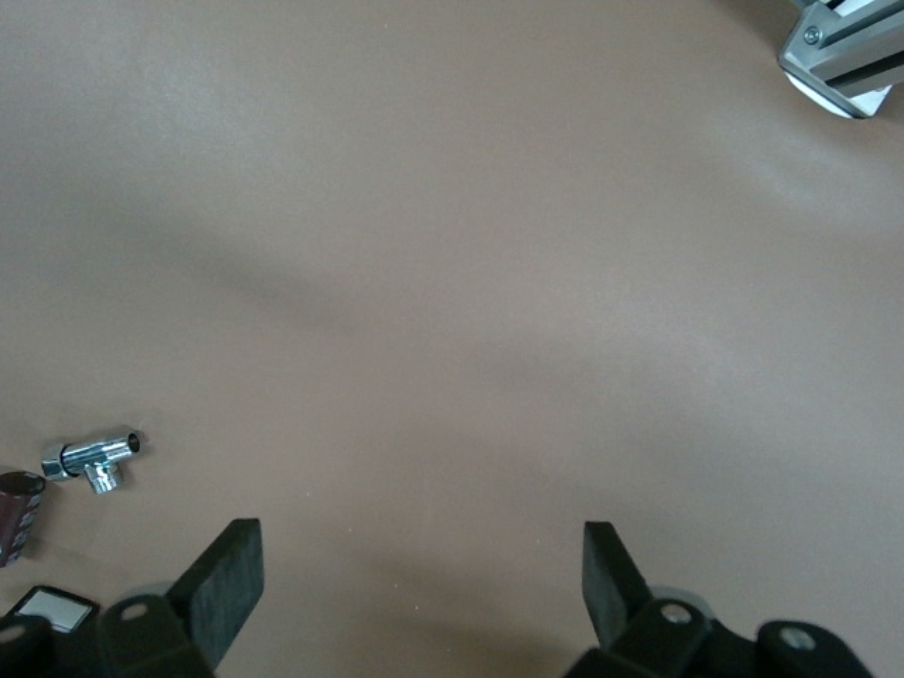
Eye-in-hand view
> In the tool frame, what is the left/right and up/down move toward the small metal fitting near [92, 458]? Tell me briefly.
Shift 243 mm to the left and 35 mm down.
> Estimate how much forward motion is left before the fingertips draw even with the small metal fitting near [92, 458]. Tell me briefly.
Still 210 mm.
